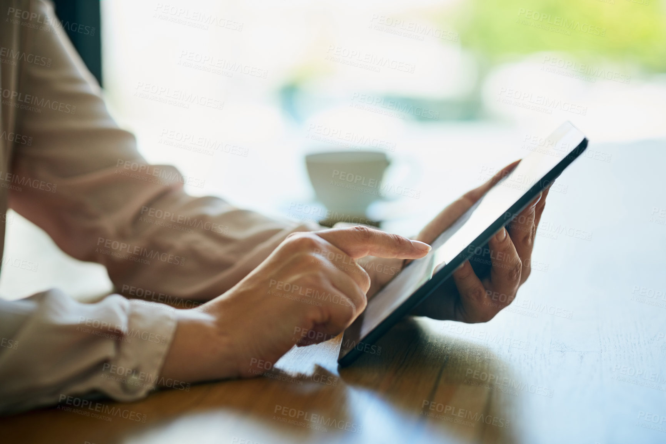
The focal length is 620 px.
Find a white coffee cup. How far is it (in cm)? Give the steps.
Pixel: (347, 180)
Edge pixels: (309, 180), (381, 179)
Apparent span = √((381 - 309)² + (180 - 179)²) = 72 px
Physical span ≈ 9.4 cm
Distance from the camera = focal length × physical span / apparent span = 620 × 9.4 / 72 = 80.9 cm
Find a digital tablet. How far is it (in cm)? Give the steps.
Pixel: (461, 240)
Edge pixels: (338, 357), (579, 132)
Apparent span = √((579 - 338)² + (357 - 132)²) = 330 px
Physical span ≈ 20.0 cm
Distance from the camera = focal length × physical span / apparent span = 620 × 20.0 / 330 = 37.6 cm
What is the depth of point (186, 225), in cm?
53.1
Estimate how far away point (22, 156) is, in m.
0.52
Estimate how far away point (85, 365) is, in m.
0.33
